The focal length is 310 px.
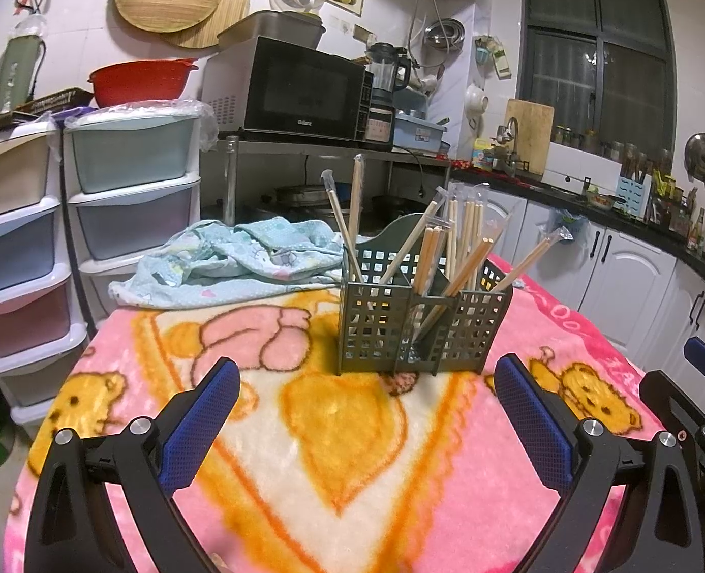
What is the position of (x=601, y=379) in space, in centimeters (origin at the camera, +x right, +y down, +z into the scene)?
(35.5, 13.7, 33.0)

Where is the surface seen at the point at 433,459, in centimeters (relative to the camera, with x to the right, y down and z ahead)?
(6.8, 14.8, 23.3)

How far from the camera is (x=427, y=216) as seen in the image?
1.064 feet

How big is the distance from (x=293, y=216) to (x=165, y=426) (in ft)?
3.345

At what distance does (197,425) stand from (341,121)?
0.950m

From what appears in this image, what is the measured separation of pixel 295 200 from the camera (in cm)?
103.1

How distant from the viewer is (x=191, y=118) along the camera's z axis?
55.5 centimetres

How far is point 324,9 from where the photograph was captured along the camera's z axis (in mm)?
969

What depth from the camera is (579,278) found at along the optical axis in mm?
1191

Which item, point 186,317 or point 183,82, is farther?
point 183,82

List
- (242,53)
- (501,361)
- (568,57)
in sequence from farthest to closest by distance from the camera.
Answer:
(568,57) → (242,53) → (501,361)

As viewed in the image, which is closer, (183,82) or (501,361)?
(501,361)

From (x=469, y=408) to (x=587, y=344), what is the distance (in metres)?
0.286

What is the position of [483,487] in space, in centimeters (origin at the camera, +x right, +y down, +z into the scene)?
(10.6, 16.7, 20.4)

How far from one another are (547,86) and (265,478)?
2.443m

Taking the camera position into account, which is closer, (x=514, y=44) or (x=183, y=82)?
(x=183, y=82)

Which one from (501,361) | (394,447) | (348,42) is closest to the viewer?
(501,361)

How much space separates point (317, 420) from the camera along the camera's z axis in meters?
0.263

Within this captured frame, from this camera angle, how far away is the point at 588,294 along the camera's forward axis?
117.5 cm

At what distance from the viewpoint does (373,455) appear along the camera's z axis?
9.23 inches

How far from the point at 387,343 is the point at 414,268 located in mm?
99

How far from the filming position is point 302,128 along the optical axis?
0.780 metres

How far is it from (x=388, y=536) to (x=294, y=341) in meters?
0.245
